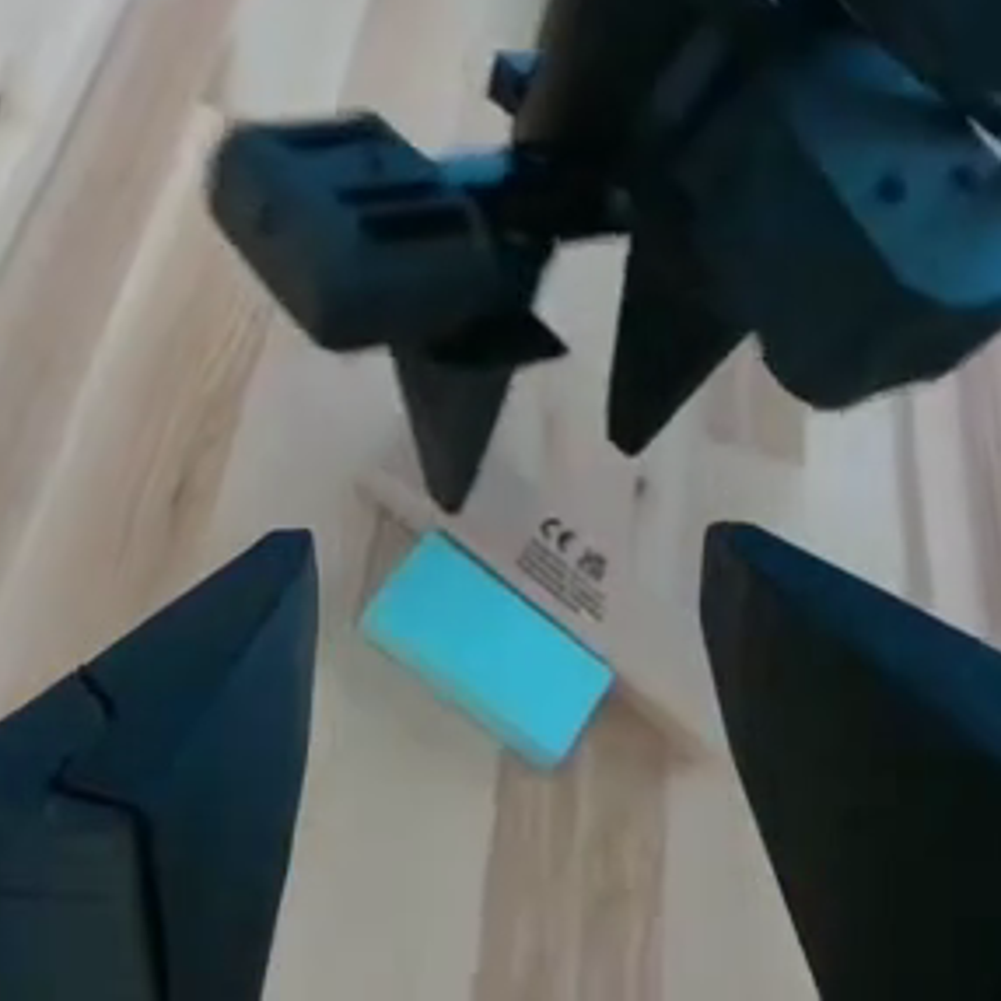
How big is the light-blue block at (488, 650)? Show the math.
True size ≈ 6.2 cm
Endpoints: (390, 574), (583, 724)
Size in the image = √((583 − 390)² + (724 − 574)²) = 244 px
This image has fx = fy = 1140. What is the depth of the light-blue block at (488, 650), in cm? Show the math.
Depth = focal length × true size ÷ size in the image = 1140 × 6.2 ÷ 244 = 29.0 cm
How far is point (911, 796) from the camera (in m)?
0.070
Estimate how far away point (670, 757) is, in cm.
30.3
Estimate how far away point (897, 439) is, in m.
0.384
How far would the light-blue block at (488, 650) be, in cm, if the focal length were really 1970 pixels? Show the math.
Depth = focal length × true size ÷ size in the image = 1970 × 6.2 ÷ 244 = 50.1 cm
